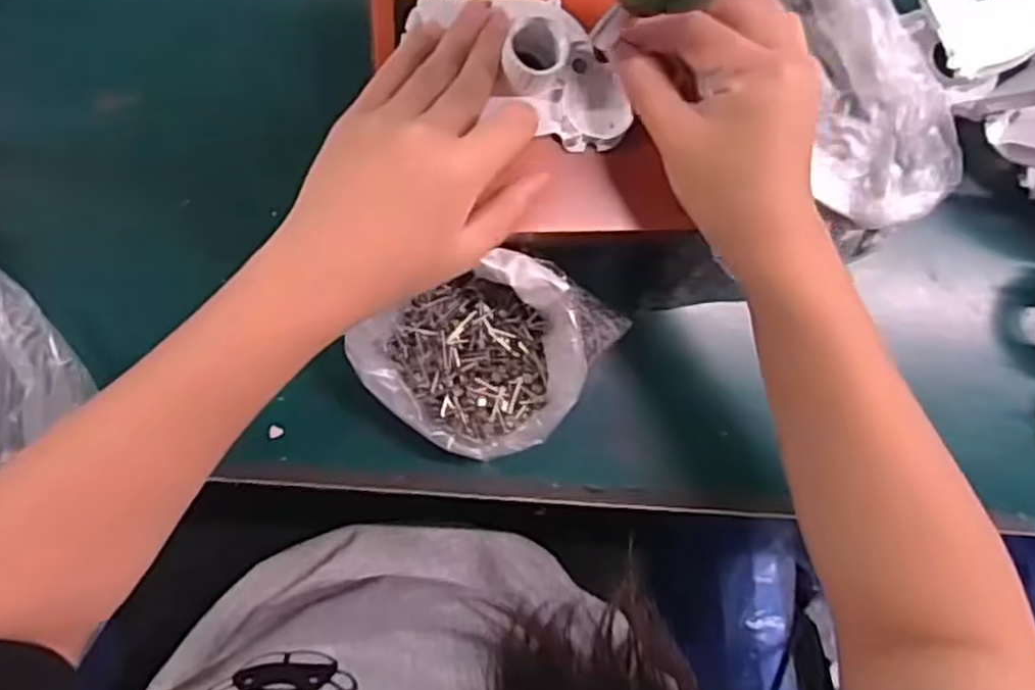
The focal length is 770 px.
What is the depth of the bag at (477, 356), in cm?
37.5
